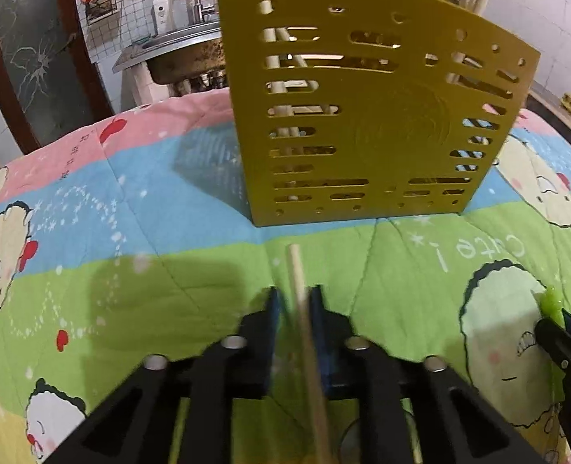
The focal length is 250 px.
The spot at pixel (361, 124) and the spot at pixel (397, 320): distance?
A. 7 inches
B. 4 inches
B. 4 inches
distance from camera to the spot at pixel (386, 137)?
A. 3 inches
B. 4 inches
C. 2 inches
B. 4 inches
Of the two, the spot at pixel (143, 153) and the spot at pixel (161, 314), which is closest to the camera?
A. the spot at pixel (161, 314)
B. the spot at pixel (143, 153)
A. the spot at pixel (161, 314)
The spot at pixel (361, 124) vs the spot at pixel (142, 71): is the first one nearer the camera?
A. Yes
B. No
A. Yes
